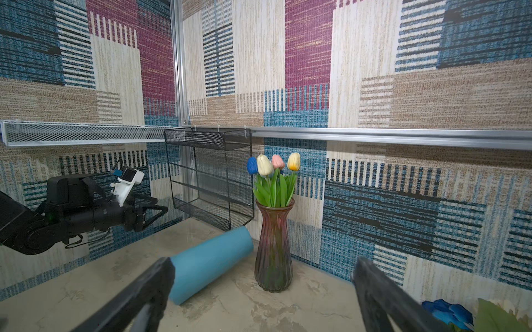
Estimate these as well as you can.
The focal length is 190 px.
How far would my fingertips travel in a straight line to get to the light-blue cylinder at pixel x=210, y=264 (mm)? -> about 425 millimetres
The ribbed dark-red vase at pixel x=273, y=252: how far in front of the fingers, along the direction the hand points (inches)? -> about 10.3 inches
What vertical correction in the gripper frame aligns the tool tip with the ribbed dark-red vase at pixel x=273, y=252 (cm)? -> 30.7 centimetres down
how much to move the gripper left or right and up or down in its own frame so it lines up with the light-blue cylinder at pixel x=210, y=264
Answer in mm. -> 126 millimetres to the left, then 325 millimetres down
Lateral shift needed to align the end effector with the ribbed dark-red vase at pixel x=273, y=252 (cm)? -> 3.1 centimetres to the right
